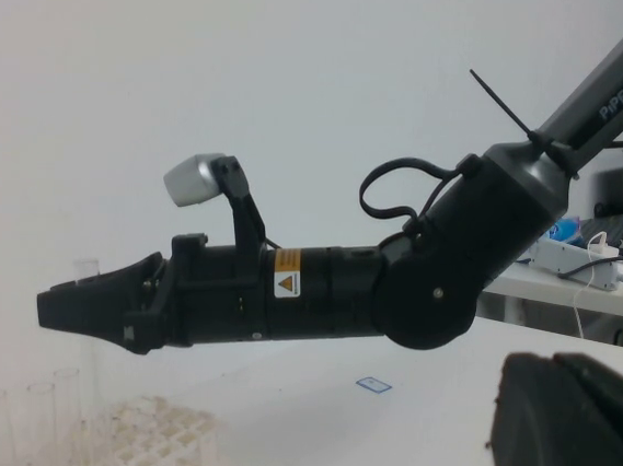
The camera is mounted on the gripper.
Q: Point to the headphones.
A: I can't find the headphones in this picture.
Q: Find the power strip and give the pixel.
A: (x=578, y=261)
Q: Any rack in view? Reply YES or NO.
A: YES.
